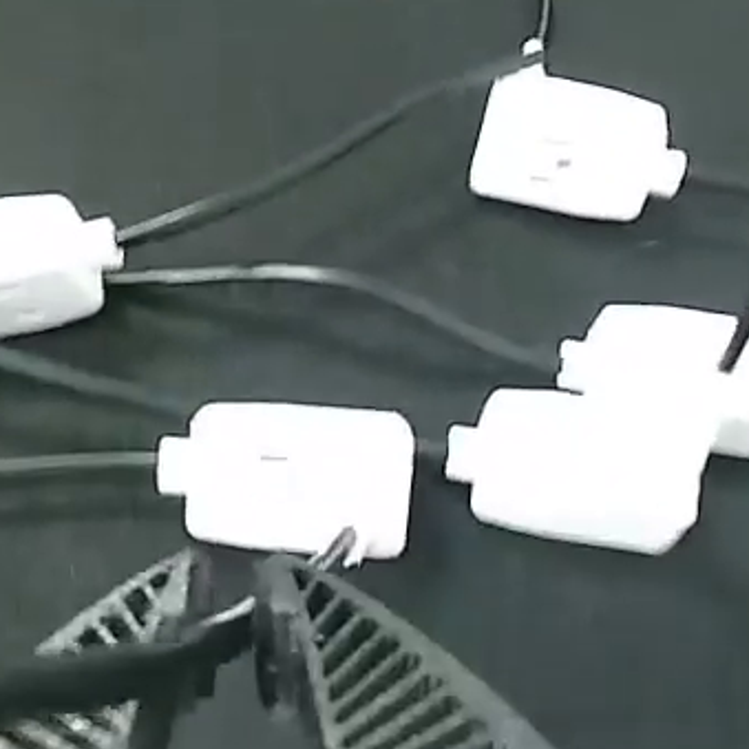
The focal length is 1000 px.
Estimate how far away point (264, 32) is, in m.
0.317
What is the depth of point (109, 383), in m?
0.240
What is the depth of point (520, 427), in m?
0.231
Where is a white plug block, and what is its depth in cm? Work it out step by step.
Pixel: (270, 476)
Edges: (157, 467), (408, 487)
Span in the image = sqrt((408 - 157)^2 + (487 - 467)^2) = 252 px
Real span ≈ 5.6 cm
Depth = focal length * real span / span in the image = 1000 * 5.6 / 252 = 22.2 cm
